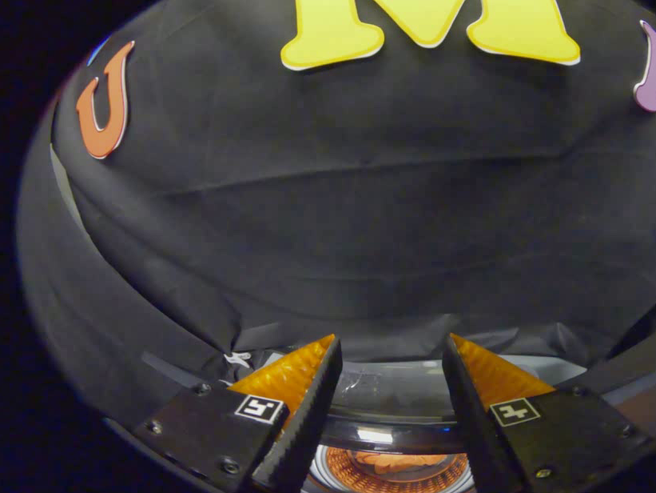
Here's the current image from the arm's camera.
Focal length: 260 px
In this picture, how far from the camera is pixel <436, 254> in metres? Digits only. 0.476
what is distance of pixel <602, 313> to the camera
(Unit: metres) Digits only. 0.452
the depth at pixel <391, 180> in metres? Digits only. 0.352
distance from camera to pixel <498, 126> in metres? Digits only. 0.244
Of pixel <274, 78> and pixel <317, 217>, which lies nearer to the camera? pixel <274, 78>
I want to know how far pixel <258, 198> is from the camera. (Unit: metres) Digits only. 0.422
